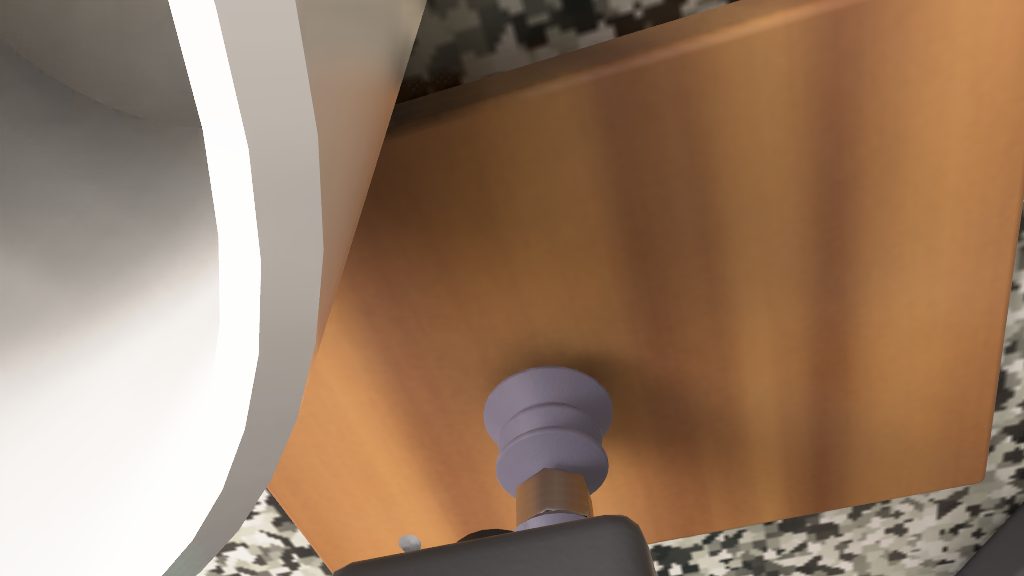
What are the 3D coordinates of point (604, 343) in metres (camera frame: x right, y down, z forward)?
(0.018, 0.011, 0.134)

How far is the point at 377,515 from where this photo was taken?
16.4cm

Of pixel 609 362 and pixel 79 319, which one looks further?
pixel 609 362

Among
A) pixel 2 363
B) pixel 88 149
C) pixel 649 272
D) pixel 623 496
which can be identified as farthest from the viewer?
pixel 623 496

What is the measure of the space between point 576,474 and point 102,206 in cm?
8.2

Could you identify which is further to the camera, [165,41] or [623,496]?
[623,496]

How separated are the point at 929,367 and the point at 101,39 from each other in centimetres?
16.1

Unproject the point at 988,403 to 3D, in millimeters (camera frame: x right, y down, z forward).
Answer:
(100, 24, 145)

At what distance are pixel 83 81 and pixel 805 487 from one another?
0.544 feet

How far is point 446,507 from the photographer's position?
0.16 metres

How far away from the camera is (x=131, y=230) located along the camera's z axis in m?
0.09

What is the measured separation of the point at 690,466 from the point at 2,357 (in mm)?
129

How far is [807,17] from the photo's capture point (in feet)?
0.33

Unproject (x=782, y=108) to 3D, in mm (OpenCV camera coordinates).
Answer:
(42, -28, 108)

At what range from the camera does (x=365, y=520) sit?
16.5cm

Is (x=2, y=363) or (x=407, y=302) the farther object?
(x=407, y=302)

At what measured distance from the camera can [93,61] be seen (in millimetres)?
111

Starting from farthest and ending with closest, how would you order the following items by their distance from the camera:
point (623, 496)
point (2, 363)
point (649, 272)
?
point (623, 496) > point (649, 272) > point (2, 363)

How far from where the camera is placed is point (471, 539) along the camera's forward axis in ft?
0.23

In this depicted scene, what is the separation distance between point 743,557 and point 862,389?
0.261 feet

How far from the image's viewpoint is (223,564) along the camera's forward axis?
19.7 centimetres

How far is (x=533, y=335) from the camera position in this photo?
13.3 centimetres

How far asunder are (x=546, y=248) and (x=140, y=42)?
0.241ft
